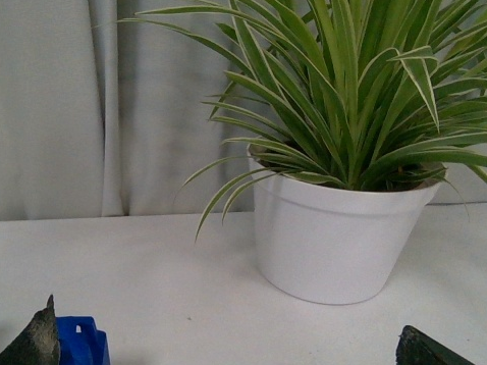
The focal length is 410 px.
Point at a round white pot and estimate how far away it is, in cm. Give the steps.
Position in the image: (333, 239)
Edge pixels: (255, 238), (406, 243)
Apparent size = √((406 - 255)² + (243 - 238)²) = 151 px
Actual size ≈ 14.4 cm
Depth = focal length × actual size / apparent size = 410 × 14.4 / 151 = 39.1 cm
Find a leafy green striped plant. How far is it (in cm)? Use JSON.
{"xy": [349, 86], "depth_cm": 31.7}
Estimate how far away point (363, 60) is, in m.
0.313
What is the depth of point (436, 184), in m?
0.335
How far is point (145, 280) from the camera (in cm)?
44.4
